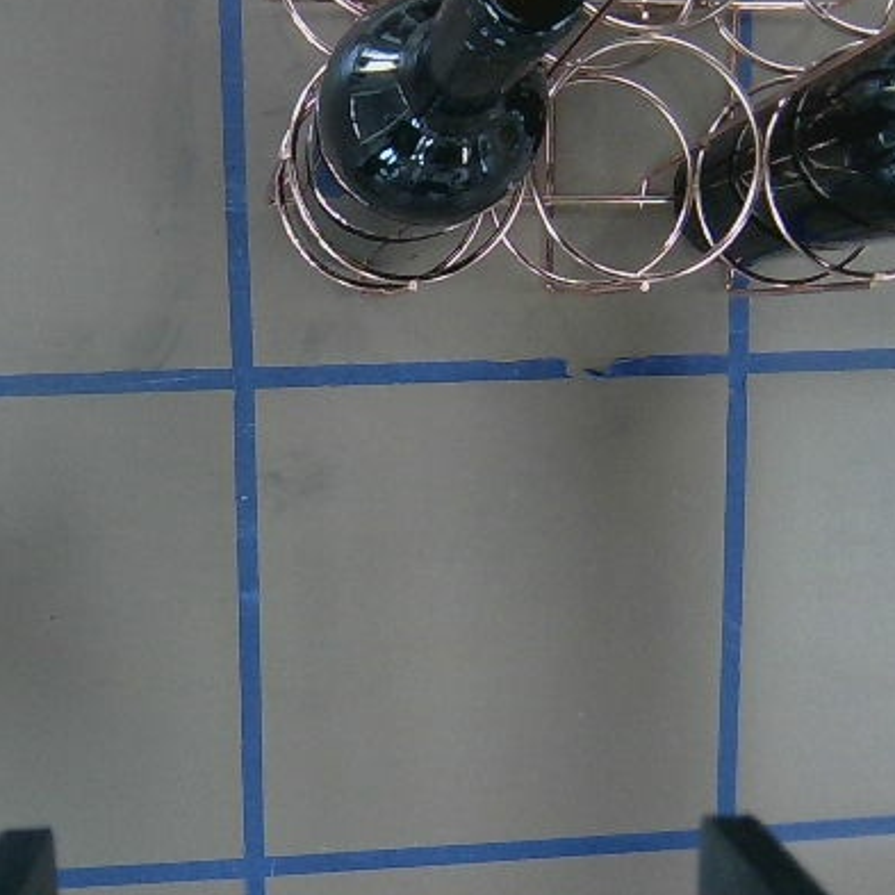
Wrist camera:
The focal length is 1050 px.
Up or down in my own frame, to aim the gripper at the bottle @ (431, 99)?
To aim directly at the bottle @ (431, 99), the end effector must shift, in its own frame, up.
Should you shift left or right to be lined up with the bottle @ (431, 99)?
From the hand's current position, the bottle @ (431, 99) is to the right.
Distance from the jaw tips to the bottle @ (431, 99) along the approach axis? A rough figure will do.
The bottle @ (431, 99) lies ahead of the gripper tips, along the gripper axis, by 143 millimeters.
